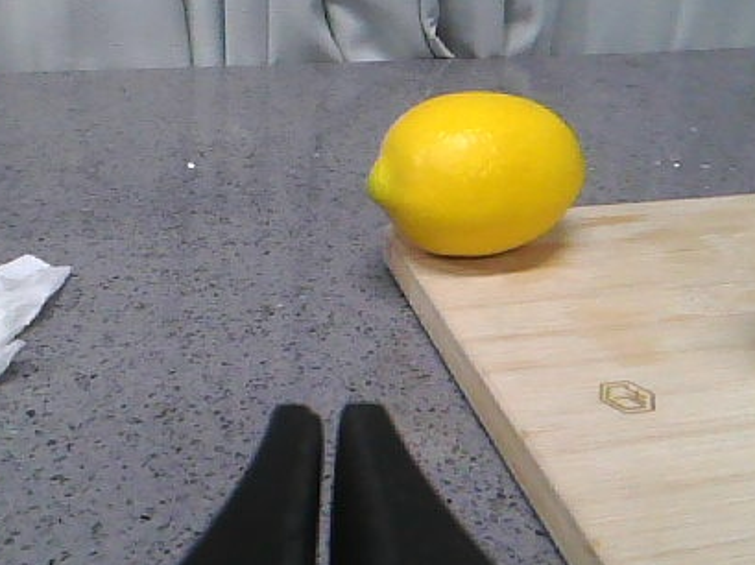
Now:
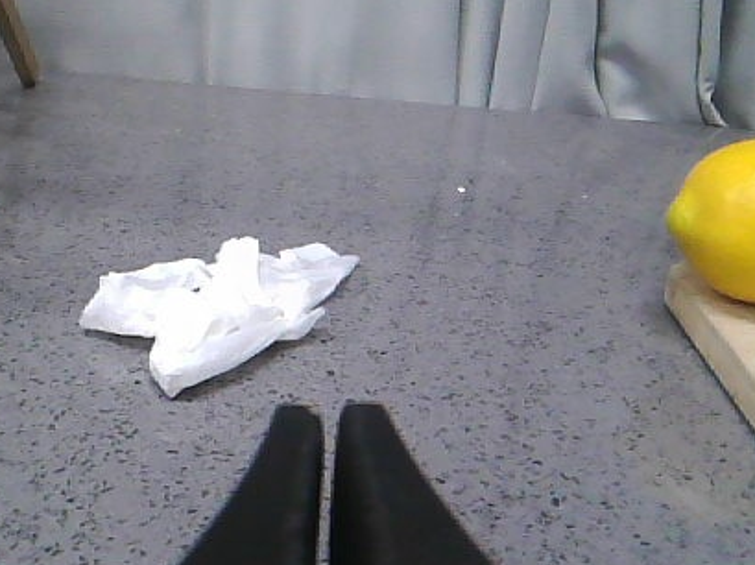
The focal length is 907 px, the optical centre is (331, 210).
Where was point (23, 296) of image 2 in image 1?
out of view
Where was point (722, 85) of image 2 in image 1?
[445, 18]
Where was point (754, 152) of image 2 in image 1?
[438, 111]
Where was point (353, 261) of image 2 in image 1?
[64, 272]
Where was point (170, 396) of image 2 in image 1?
out of view
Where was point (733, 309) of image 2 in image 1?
[440, 264]
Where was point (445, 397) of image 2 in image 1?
[158, 416]
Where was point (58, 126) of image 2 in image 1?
out of view
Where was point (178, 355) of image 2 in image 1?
out of view
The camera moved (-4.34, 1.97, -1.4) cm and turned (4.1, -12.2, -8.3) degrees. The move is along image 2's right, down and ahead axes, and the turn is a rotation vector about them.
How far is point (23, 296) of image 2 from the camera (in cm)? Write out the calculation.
Match in image 1: out of view, so can't triangulate
Depth: about 35.9 cm
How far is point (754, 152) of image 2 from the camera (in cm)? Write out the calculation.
Match in image 1: (438, 111)
Lens distortion: small
Corrected for the turn = (438, 111) rotated by (-4.1, 12.2, 8.3) degrees = (650, 205)
Disparity in x = 650 - 754 = -104 px
Pixels from centre = 650 - 331 = 319 px
Depth = (focal length * move right - pixels from centre * move ahead) / disparity = (907 * (-4.34) - 319 * (-1.4)) / (-104) = (-3936.38 - (-446.6)) / (-104) = -3489.78 / (-104) = 33.6 cm
